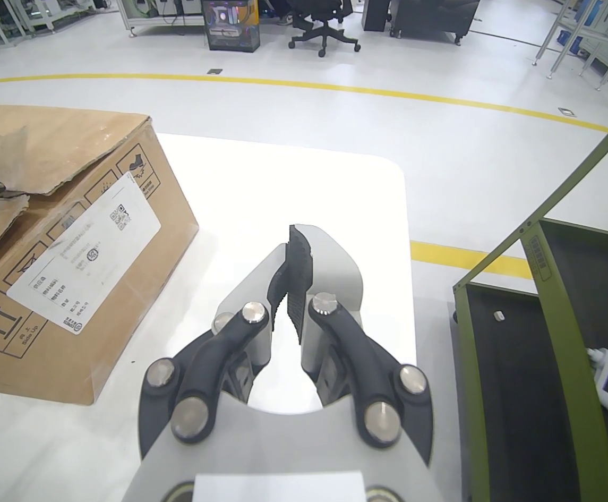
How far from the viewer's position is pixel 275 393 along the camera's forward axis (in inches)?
9.68

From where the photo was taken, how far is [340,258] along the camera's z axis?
0.11m

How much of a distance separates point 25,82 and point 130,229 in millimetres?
3436

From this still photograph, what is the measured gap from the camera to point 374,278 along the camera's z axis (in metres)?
0.32

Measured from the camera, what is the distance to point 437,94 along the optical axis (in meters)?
1.89

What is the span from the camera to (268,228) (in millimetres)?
358

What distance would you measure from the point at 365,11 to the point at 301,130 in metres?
2.28

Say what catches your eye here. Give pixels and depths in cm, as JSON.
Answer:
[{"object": "white label", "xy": [83, 251], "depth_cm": 19.0}]

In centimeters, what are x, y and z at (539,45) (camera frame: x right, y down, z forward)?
(271.2, -234.4, 264.6)

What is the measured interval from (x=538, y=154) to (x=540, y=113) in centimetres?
61.3

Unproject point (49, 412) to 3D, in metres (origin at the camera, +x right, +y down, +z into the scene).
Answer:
(-0.254, 0.162, 0.225)

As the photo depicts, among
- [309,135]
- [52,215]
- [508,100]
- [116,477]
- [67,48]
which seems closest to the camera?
[52,215]

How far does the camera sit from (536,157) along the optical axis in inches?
58.70

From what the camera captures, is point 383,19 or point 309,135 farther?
point 383,19

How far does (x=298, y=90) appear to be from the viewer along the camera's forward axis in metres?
1.86

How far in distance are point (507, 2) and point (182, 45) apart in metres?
5.14

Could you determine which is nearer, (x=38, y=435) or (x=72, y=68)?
(x=38, y=435)

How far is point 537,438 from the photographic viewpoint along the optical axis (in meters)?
0.62
